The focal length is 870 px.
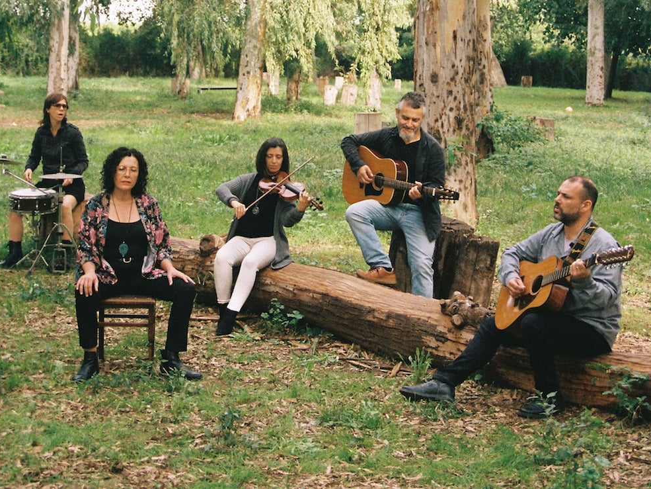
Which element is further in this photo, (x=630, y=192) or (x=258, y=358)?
(x=630, y=192)

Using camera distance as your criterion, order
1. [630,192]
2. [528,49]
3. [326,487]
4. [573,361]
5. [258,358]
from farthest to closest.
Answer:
1. [528,49]
2. [630,192]
3. [258,358]
4. [573,361]
5. [326,487]

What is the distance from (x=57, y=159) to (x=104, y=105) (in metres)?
17.6

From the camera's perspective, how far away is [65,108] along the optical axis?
8.79 m

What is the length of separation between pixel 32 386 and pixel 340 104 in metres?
23.8

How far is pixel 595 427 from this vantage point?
510 centimetres

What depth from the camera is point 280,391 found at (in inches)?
229

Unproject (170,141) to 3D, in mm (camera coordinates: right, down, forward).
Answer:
(-3129, -2072, 17547)

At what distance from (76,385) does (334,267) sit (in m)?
3.58

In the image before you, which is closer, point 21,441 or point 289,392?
point 21,441

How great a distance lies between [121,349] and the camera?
6543 mm

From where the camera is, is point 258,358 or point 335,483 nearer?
point 335,483

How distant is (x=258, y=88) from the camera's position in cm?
2218

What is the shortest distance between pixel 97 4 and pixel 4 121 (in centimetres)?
1319

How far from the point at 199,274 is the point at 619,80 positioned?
3929 centimetres

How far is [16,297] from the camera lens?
7.71m

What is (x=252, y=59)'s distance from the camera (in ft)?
70.5

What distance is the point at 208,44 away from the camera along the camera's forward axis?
74.2 feet

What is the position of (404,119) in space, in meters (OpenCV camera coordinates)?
(0.65, -1.03, 7.13)

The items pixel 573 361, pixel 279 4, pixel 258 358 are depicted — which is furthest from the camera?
pixel 279 4

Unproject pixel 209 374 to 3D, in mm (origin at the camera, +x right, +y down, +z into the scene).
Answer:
(-820, 918, 6117)

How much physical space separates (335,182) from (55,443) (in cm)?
873

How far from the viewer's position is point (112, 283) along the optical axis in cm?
597
